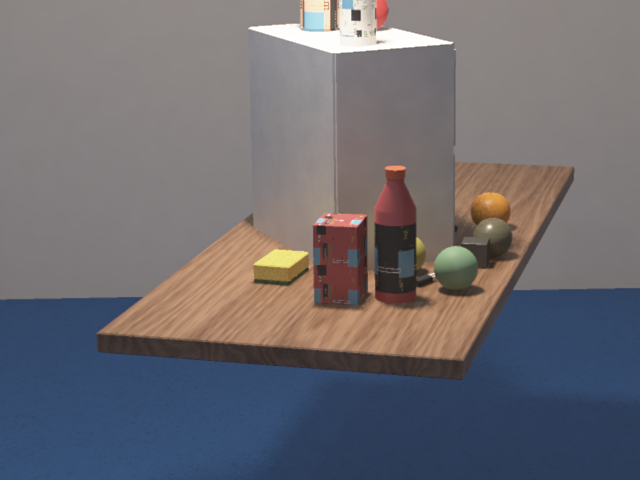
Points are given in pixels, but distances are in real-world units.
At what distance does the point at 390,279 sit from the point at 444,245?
10.18 inches

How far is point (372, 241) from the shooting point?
102.02 inches

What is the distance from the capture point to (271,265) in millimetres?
2523

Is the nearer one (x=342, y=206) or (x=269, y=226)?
(x=342, y=206)

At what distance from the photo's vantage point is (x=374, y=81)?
252.9 cm

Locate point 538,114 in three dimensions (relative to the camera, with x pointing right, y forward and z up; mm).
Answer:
(667, 5008, 383)

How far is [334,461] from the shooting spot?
3.817m

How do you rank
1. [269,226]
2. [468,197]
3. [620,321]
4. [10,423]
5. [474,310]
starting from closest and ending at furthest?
[474,310], [269,226], [468,197], [10,423], [620,321]

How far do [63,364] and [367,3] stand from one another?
2243 mm

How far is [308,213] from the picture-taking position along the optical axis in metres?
2.649

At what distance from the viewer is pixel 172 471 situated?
12.380 ft

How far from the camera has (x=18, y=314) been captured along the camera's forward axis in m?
4.974

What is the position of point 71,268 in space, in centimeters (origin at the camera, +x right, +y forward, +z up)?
(-77.4, 511.0, -8.9)

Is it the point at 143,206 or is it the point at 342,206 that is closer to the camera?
the point at 342,206

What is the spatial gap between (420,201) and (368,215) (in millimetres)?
93

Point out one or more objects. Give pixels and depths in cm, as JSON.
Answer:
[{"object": "block", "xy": [478, 249], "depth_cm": 259.1}, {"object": "box", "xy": [340, 258], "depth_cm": 240.4}]

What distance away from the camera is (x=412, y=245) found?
2412mm

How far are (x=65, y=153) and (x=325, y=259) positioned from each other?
2.739m
